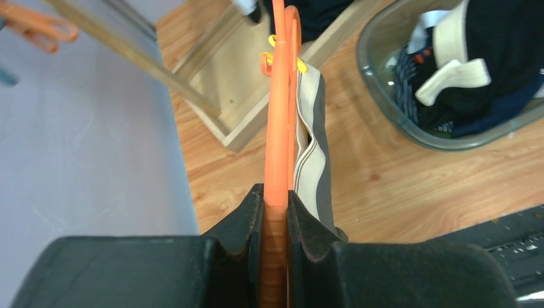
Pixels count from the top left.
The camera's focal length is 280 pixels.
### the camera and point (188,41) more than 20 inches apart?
yes

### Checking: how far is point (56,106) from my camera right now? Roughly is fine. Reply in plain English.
From where the picture was taken, point (56,106) is about 16 inches away.

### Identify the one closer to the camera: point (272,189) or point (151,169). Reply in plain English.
From the camera's viewpoint, the closer of point (272,189) and point (151,169) is point (272,189).

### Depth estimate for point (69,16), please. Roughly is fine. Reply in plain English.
The camera is separated from point (69,16) by 12 inches.

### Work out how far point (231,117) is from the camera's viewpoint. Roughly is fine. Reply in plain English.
From the lens, point (231,117) is about 23 inches away.

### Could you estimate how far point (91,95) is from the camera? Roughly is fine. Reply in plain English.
In this image, the depth of point (91,95) is roughly 19 inches.

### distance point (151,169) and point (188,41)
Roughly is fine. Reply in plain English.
Taking depth into account, point (151,169) and point (188,41) are 13 inches apart.

